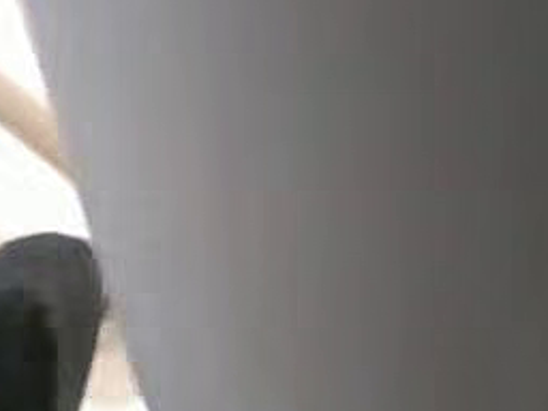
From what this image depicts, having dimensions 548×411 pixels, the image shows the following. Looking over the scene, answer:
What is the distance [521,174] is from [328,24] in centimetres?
1.2

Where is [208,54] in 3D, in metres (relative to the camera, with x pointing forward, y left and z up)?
(0.047, 0.004, 0.008)

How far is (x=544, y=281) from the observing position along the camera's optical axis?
0.046 m

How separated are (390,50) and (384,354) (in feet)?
0.062

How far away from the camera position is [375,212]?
0.046 m

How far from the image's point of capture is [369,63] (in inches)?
1.67

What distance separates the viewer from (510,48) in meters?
0.040

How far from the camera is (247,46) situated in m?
0.045

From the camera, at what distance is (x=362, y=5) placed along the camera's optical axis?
0.041 m

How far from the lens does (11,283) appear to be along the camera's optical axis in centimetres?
7.9

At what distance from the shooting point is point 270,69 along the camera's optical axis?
0.148 feet

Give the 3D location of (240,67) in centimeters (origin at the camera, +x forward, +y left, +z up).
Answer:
(4.6, 0.2, 0.7)

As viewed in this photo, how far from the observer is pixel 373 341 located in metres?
0.051

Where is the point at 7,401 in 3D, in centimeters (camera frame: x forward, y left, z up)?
(7.4, 2.2, -1.6)
